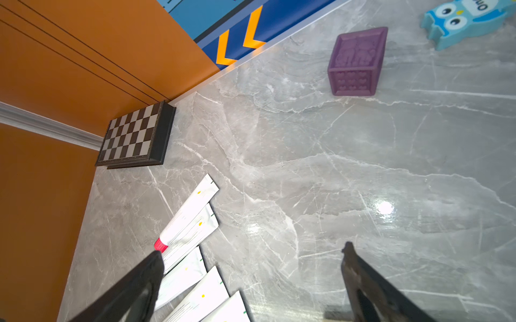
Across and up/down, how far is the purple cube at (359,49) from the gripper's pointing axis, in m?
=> right: 0.131 and up: 0.100
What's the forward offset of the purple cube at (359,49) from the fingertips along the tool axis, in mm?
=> 197
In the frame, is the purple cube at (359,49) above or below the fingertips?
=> above
